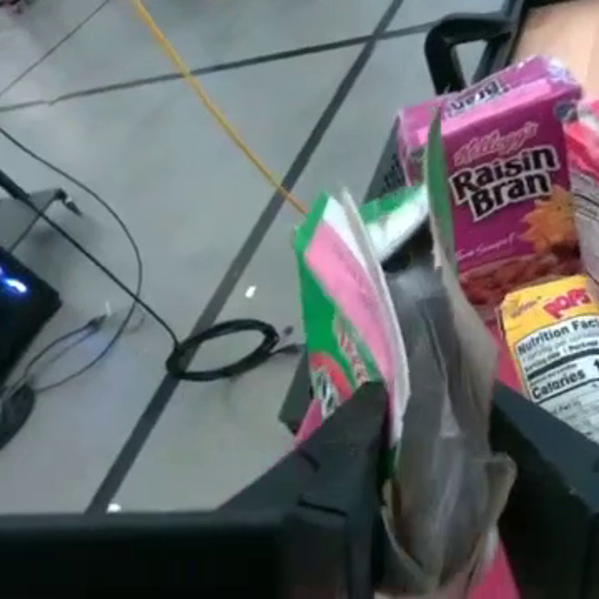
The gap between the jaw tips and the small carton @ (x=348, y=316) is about 0.024 m.
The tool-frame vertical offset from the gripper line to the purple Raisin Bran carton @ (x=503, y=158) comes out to 0.036 m up.
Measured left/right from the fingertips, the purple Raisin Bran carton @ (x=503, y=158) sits 0.041 m right.
